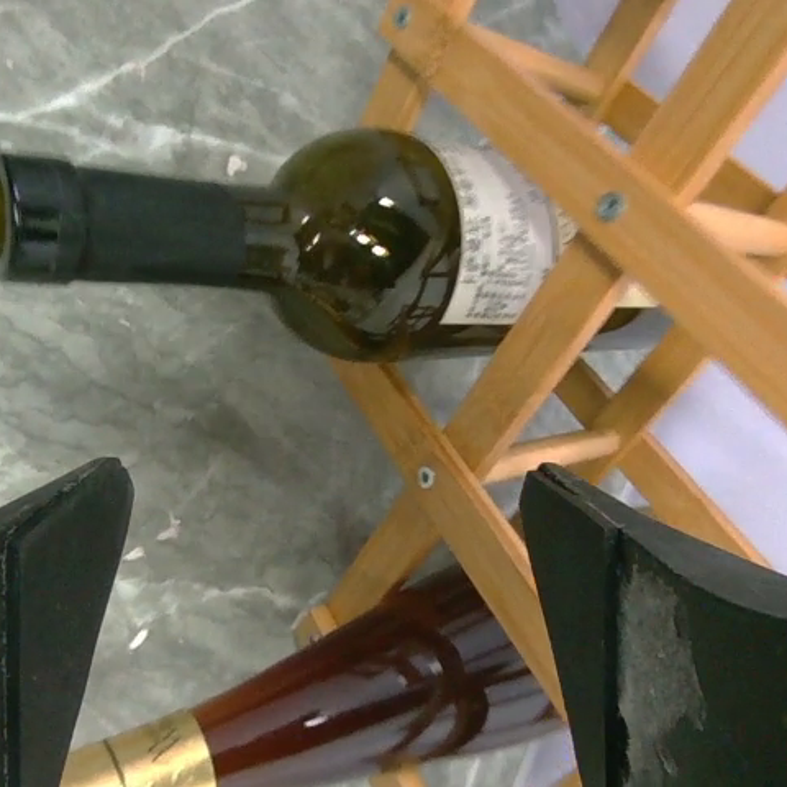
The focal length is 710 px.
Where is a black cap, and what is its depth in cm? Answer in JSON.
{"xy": [33, 217], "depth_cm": 15.3}
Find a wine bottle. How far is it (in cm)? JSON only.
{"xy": [409, 689], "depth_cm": 23.7}
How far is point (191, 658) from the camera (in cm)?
27.5
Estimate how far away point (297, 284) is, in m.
0.202
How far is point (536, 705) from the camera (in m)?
0.255
